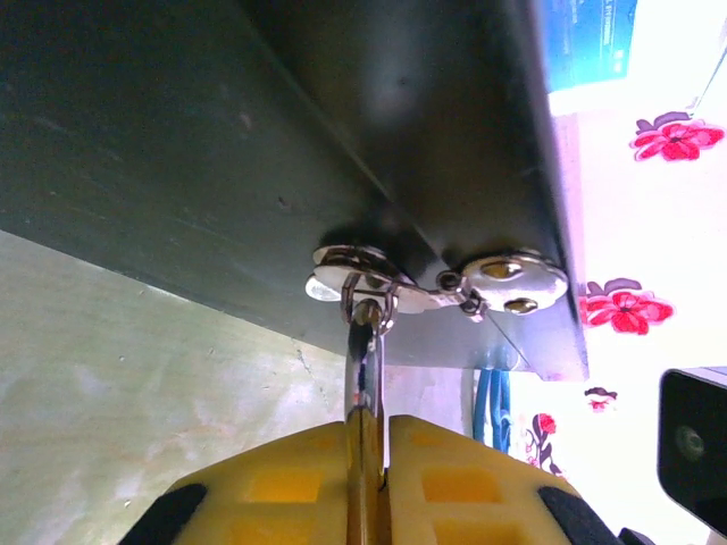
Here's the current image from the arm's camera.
<question>Judge whether the spot at pixel (259, 391) lies more than 7 centimeters away from the camera.</question>
<answer>Yes</answer>
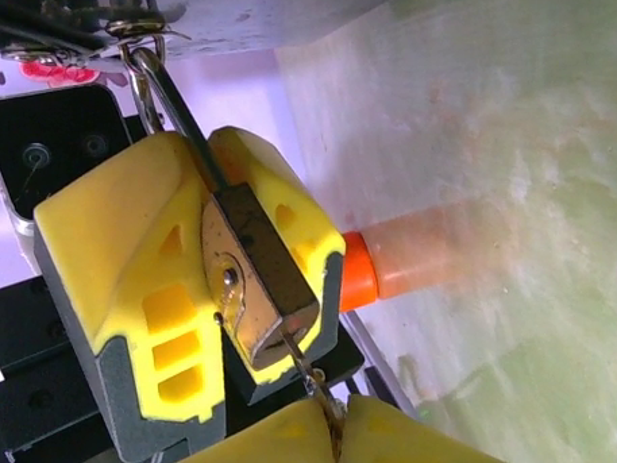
<question>Judge whether the spot at pixel (266, 254) lies more than 20 centimeters away from the camera.</question>
<answer>No</answer>
